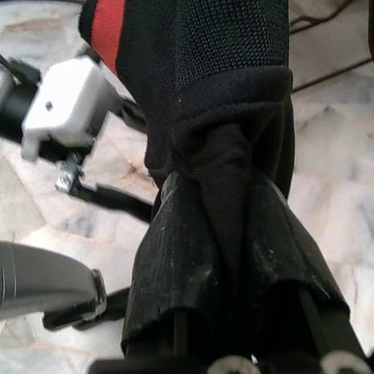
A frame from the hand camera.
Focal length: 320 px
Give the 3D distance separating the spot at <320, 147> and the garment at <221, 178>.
The spot at <320, 147> and the garment at <221, 178> sit about 40.1 in from each other.
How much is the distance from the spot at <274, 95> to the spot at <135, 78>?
The spot at <135, 78> lies at a distance from the spot at <274, 95> of about 2.8 in.
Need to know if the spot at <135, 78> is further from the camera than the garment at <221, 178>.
Yes
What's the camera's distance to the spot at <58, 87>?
The camera is separated from the spot at <58, 87> by 8.1 in.
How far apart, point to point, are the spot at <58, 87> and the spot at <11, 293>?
The spot at <58, 87> and the spot at <11, 293> are 9.2 in apart.
